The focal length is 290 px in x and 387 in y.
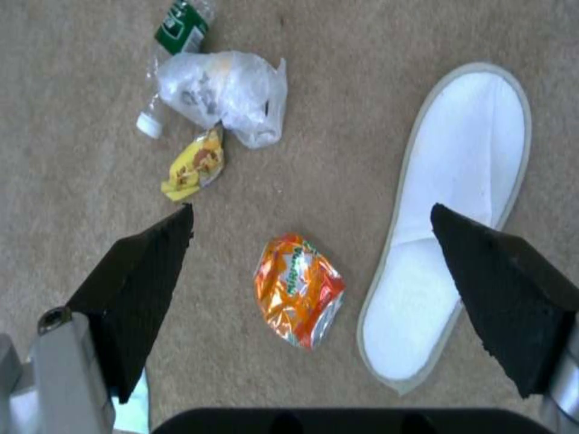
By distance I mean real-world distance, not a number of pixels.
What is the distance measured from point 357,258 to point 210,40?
31.0 centimetres

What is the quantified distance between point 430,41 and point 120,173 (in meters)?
0.464

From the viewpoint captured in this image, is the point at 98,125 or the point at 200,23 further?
the point at 98,125

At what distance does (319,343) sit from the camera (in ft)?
1.183

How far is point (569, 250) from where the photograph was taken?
29.0 cm

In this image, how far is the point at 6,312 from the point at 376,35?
714 millimetres

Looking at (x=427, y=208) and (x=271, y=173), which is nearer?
(x=427, y=208)

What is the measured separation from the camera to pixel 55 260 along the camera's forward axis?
1.630 ft

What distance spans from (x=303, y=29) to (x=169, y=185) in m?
0.247

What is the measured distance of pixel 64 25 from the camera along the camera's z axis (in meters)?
0.506

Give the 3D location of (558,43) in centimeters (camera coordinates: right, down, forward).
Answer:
(28.4, -13.9, 29.7)

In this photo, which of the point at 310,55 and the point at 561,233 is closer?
the point at 561,233

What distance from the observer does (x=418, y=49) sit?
1.100 ft

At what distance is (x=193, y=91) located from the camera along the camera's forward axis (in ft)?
1.160

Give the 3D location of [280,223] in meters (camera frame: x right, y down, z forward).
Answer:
(-0.010, 0.004, 0.379)

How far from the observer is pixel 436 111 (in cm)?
30.1

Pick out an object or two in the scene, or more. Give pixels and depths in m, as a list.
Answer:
- white slipper (455,163): 0.297 m
- crushed orange can (299,290): 0.332 m

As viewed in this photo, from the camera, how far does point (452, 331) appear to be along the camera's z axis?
1.043ft
